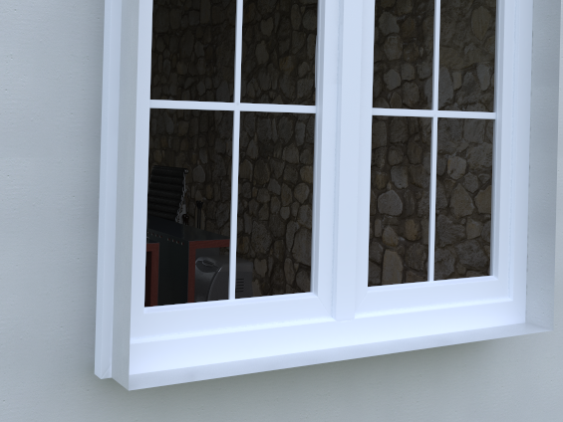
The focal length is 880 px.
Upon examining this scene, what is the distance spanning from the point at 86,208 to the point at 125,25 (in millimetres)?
519

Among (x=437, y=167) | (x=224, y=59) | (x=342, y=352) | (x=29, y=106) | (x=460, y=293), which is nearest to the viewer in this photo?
(x=29, y=106)

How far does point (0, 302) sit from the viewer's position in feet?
7.69

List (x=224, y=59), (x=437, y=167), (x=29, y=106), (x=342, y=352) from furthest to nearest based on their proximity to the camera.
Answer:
(x=224, y=59) → (x=437, y=167) → (x=342, y=352) → (x=29, y=106)

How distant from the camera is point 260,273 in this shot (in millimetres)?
6214

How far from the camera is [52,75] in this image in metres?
2.34

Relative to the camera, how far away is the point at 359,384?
296cm

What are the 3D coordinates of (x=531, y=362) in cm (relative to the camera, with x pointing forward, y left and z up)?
(335, -93, -56)

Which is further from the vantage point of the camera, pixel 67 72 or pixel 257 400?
pixel 257 400

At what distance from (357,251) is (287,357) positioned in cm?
40

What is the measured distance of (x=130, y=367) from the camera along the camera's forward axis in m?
2.40

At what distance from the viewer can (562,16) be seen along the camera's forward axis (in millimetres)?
3281

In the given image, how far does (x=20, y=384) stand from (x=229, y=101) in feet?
14.4

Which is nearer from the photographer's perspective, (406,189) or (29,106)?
(29,106)

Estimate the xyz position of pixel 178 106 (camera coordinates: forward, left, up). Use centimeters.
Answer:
(243, 28, 29)

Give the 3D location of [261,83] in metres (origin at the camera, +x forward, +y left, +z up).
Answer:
(6.13, 0.14, 0.90)

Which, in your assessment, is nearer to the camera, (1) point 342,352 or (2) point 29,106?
(2) point 29,106

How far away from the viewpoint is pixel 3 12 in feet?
7.42

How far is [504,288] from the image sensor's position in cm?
308

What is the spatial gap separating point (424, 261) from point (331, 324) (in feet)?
6.68

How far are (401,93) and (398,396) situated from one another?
2163 millimetres

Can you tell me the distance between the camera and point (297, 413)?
9.33 ft

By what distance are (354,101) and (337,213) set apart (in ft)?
1.14
